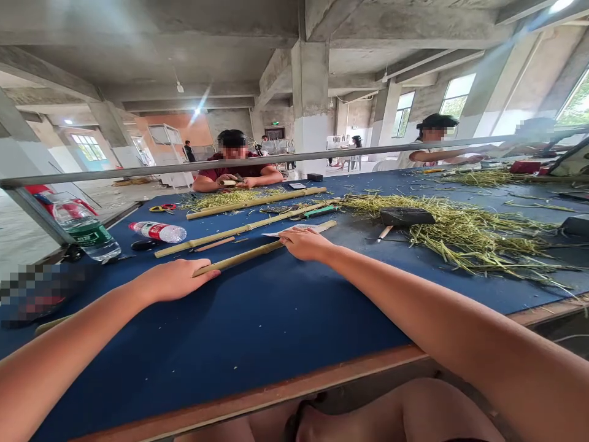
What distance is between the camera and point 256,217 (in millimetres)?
692

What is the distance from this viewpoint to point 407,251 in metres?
0.466

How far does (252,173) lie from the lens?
4.572ft

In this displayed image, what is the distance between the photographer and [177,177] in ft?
15.778

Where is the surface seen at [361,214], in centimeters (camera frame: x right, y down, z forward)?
(22.6, -3.0, 68.4)

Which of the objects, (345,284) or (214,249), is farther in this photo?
(214,249)

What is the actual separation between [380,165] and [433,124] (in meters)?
0.540

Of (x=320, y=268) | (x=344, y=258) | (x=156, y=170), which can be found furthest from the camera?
(x=156, y=170)

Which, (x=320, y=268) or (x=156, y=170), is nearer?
(x=320, y=268)

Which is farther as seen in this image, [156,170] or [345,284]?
[156,170]

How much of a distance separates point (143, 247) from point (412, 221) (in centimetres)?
75.1

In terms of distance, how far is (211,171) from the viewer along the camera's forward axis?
48.75 inches

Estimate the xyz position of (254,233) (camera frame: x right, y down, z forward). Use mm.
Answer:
(-119, 51, 563)

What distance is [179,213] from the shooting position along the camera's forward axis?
777 millimetres

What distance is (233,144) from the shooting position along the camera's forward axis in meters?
1.236

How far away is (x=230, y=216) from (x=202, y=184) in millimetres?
559

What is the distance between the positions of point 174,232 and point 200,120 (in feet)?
29.188

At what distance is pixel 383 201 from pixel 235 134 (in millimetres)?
1036

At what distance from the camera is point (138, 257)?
0.465 metres

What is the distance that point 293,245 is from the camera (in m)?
0.414

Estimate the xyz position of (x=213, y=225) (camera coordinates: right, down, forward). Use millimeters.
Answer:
(-279, 21, 637)

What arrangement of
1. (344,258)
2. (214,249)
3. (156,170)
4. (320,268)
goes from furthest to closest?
1. (156,170)
2. (214,249)
3. (320,268)
4. (344,258)

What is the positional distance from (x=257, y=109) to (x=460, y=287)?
906.8 centimetres
